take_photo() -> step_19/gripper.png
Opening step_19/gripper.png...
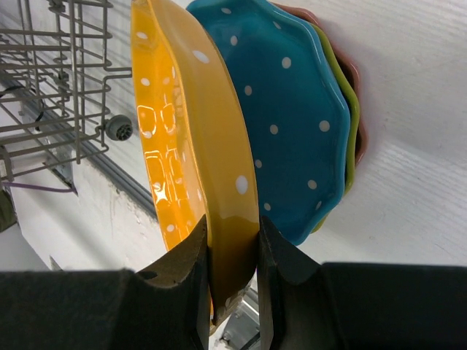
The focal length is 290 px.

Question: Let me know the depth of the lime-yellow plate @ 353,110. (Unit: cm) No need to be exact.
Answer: 17cm.

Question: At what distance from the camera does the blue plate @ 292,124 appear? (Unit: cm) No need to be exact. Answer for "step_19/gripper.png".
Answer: 19cm.

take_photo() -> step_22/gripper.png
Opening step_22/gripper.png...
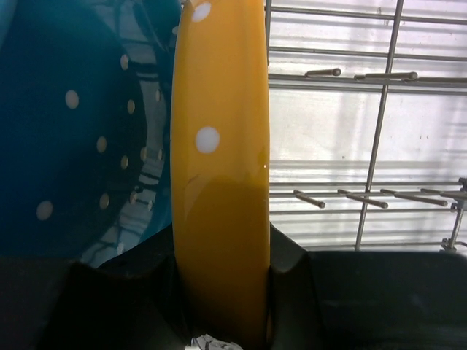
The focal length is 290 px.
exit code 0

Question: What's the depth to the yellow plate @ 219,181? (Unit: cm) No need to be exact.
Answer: 8cm.

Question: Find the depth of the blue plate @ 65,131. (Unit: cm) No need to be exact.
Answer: 12cm.

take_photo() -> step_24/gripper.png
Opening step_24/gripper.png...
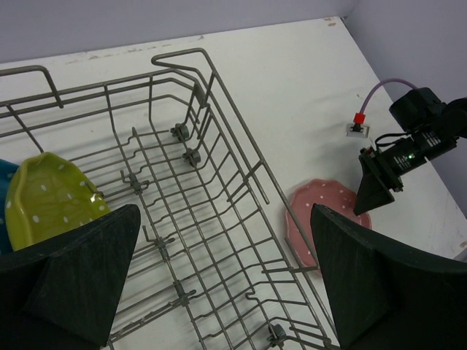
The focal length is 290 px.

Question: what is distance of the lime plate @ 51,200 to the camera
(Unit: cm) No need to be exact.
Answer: 31cm.

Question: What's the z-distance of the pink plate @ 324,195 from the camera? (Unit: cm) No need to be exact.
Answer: 57cm.

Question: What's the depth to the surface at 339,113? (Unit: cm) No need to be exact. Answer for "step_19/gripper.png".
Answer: 16cm.

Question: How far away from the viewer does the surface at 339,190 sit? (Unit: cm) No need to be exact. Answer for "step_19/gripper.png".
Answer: 17cm.

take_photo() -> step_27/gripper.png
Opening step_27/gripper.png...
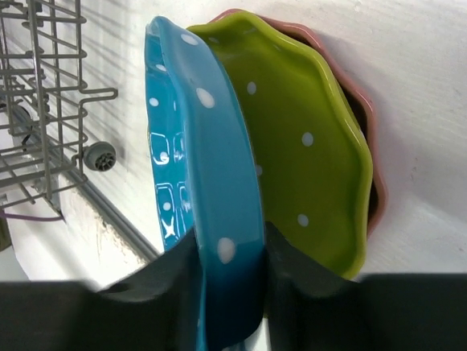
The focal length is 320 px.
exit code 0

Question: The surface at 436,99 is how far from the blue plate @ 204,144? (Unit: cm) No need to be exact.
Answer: 12cm.

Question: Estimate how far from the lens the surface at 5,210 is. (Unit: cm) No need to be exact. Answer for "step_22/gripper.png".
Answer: 9cm.

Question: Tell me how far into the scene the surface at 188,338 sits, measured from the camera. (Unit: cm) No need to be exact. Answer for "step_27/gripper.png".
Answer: 8cm.

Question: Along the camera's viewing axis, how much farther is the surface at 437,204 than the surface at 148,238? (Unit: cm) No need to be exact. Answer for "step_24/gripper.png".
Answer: 23cm.

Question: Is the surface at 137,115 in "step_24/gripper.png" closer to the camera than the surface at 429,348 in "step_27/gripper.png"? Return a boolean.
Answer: False

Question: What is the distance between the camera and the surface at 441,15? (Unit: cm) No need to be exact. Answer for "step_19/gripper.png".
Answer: 17cm.

